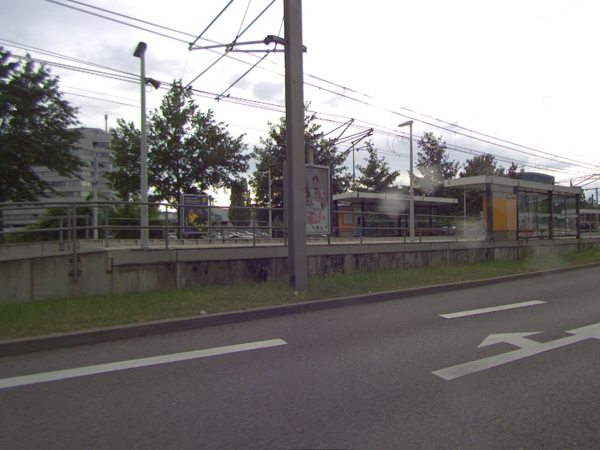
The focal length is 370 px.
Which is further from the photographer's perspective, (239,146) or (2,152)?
(239,146)

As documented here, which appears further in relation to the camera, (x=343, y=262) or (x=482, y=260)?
(x=482, y=260)

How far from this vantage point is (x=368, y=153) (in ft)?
149

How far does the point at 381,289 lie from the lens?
7758 mm

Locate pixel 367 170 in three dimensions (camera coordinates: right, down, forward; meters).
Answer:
(8.16, -6.28, 43.95)

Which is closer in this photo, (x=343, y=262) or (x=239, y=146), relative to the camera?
(x=343, y=262)

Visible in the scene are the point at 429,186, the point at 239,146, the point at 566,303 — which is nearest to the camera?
the point at 566,303

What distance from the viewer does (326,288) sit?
769 cm

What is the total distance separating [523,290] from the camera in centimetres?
844

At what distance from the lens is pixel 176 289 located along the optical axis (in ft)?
23.6

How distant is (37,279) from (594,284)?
12422 millimetres

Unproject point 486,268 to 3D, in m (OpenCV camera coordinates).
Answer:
(5.90, 1.32, 11.27)

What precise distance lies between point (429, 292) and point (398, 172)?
36.6m

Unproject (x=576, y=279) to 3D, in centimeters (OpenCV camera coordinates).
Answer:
(788, 150, 1000)

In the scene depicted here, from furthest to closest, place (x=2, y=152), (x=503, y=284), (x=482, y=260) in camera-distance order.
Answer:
1. (x=2, y=152)
2. (x=482, y=260)
3. (x=503, y=284)

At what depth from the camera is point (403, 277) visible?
9.33m

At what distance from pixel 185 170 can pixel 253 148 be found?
6.48 m

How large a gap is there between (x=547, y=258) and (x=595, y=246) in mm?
8668

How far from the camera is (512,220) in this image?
16.0 meters

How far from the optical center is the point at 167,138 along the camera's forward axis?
109 feet

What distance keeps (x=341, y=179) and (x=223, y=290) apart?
100ft

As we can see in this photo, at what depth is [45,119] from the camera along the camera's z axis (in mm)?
26923

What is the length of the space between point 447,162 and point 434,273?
4582 cm
